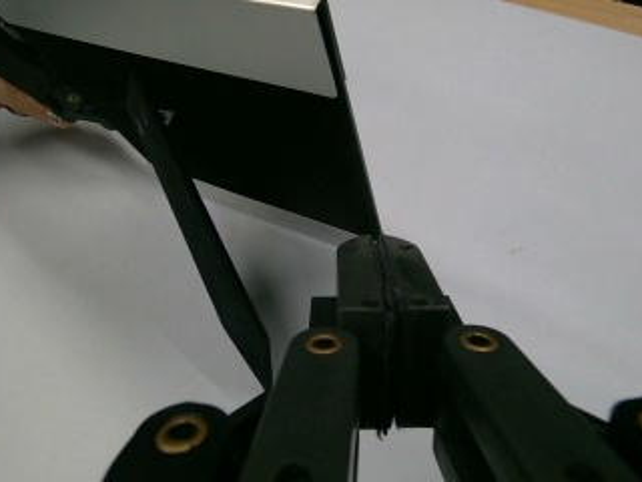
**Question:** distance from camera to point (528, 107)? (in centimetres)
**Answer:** 30.6

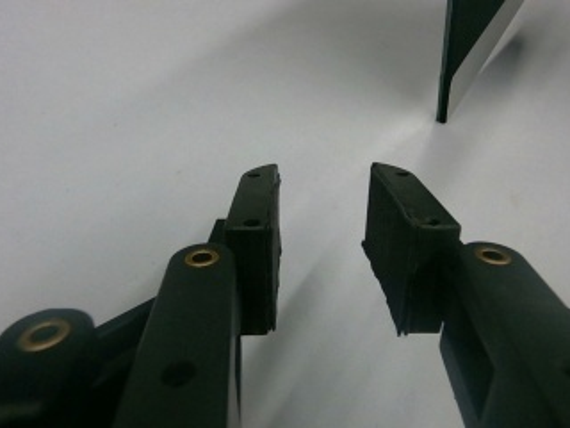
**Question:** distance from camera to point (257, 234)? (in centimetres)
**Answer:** 7.8

